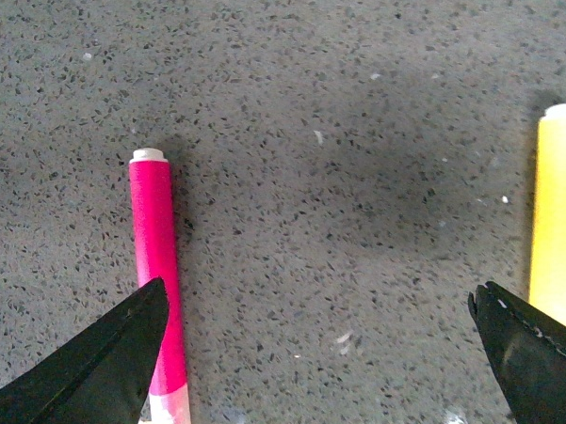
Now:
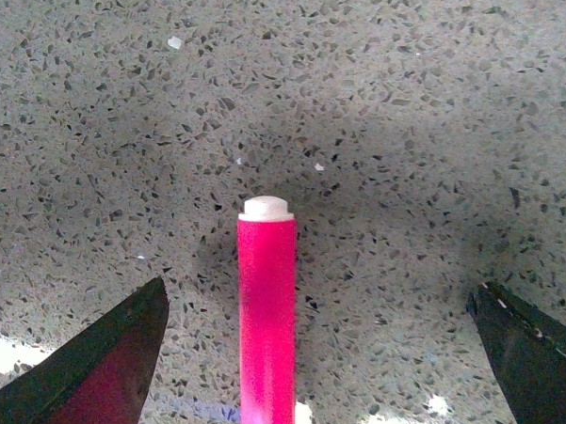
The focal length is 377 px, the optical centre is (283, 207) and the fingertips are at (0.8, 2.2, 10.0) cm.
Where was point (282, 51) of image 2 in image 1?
[156, 55]
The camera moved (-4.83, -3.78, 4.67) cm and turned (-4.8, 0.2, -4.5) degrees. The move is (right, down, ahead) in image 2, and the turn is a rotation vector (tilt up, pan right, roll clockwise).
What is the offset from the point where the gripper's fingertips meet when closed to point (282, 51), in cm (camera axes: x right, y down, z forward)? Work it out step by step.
Same point in image 1: (156, 55)
Lens distortion: small
Corrected for the turn = (156, 55) rotated by (4.8, -0.2, 4.5) degrees = (164, 7)
Parallax in x = 164 - 282 = -118 px
Pixels from centre = 164 - 283 = -119 px
Depth = (focal length · move right - pixels from centre · move ahead) / parallax = (377 · (-4.83) - (-119) · 4.67) / (-118) = (-1820.91 - (-555.73)) / (-118) = -1265.18 / (-118) = 10.7 cm
Right of the camera = (x - centre x) · depth / focal length = (282 - 283) · 10.7 / 377 = 0.0 cm
Down from the camera = (y - centre y) · depth / focal length = (51 - 207) · 10.7 / 377 = -4.4 cm
From the fingertips = (right, down, depth) - fingertips = (0.0, -4.4, 10.7) - (0.8, 2.2, 10.0) = (-0.8, -6.6, 0.7) cm
Would the fingertips close on that exact spot? no
